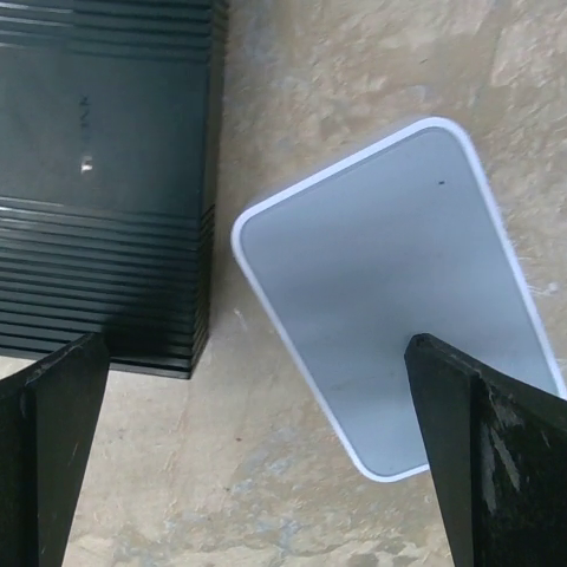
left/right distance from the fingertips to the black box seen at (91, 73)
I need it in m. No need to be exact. left: 0.04
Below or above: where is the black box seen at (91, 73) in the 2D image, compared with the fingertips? Above.
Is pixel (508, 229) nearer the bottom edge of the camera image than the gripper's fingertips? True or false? False.
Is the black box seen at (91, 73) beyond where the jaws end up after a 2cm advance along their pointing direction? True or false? True.
